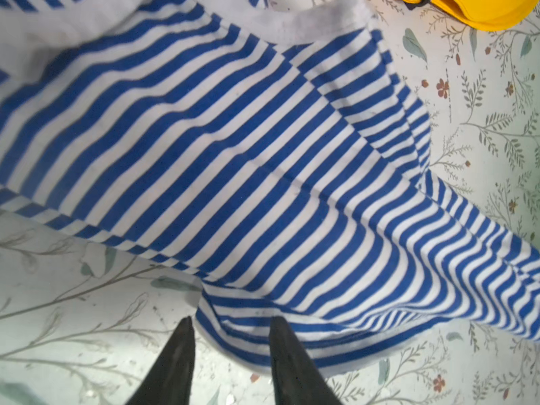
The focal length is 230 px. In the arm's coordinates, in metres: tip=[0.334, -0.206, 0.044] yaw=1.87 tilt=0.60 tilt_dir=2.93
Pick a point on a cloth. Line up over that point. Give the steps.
Cloth: pixel (219, 141)
Spot straight below the gripper: (227, 307)
Offset right in the image ~ -0.007 m
Offset up in the image ~ 0.078 m
Image right, in the arm's axes = (cos(yaw), sin(yaw)) = (cos(1.87), sin(1.87)) = (-0.295, 0.956)
Image up, in the arm's axes = (-sin(yaw), cos(yaw)) = (-0.956, -0.295)
Move = offset right * image right + offset up * image up = -0.007 * (-0.295, 0.956) + 0.078 * (-0.956, -0.295) = (-0.073, -0.030) m
Target = tip + move = (0.334, -0.206) + (-0.073, -0.030) = (0.261, -0.236) m
Length of the move = sqrt((-0.073)**2 + (-0.030)**2) = 0.079 m
Lined up before the move (within 0.02 m)? 0.079 >= 0.02, so no
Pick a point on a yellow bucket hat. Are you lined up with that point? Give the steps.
Yellow bucket hat: pixel (484, 14)
Spot straight below the gripper: (227, 307)
Offset right in the image ~ 0.228 m
Offset up in the image ~ 0.203 m
Image right, in the arm's axes = (cos(yaw), sin(yaw)) = (cos(1.87), sin(1.87)) = (-0.295, 0.956)
Image up, in the arm's axes = (-sin(yaw), cos(yaw)) = (-0.956, -0.295)
Move = offset right * image right + offset up * image up = 0.228 * (-0.295, 0.956) + 0.203 * (-0.956, -0.295) = (-0.261, 0.158) m
Target = tip + move = (0.334, -0.206) + (-0.261, 0.158) = (0.073, -0.048) m
Length of the move = sqrt((-0.261)**2 + 0.158**2) = 0.305 m
Lined up (within 0.02 m)? 0.305 >= 0.02, so no
